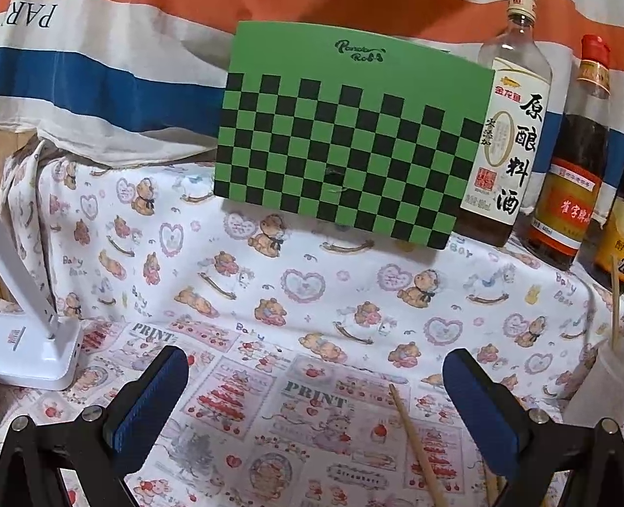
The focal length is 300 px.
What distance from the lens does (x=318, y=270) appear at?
0.809ft

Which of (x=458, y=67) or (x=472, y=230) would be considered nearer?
(x=458, y=67)

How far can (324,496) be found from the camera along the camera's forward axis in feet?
0.50

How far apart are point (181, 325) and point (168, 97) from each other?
0.23 meters

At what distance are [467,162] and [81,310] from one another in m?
0.45

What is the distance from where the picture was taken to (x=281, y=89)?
176 mm

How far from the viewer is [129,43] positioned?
8.02 inches

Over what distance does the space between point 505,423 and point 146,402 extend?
0.10 metres

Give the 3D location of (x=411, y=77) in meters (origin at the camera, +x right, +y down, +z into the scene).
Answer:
(0.061, -0.109, 0.157)

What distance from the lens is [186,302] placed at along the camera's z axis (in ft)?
0.94

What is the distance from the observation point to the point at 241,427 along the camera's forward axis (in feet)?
0.64

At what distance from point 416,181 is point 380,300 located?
0.357ft

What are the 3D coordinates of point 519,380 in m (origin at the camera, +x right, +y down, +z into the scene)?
(0.229, 0.138, 0.255)

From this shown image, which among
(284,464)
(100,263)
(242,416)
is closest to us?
(284,464)

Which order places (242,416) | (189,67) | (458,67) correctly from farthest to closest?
1. (189,67)
2. (242,416)
3. (458,67)

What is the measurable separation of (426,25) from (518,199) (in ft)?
0.70

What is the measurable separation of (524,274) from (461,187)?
10.8 centimetres

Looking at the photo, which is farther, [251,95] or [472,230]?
[472,230]

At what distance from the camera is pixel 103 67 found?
216mm

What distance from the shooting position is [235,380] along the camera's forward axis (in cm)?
23.8

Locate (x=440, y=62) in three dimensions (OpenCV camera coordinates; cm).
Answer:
(7.9, -11.9, 14.8)

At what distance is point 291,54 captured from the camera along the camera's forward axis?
164mm
